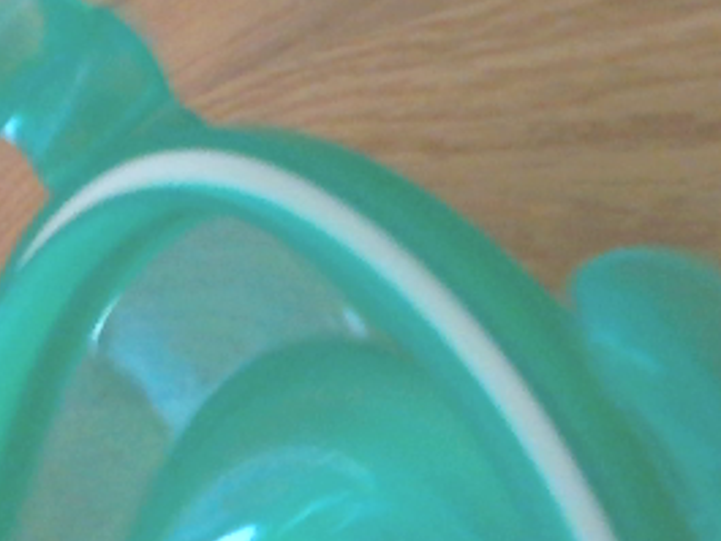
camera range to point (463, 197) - 22 centimeters
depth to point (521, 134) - 21 centimeters
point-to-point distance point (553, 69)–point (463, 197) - 2 centimeters
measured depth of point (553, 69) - 21 centimeters
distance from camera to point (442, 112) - 22 centimeters
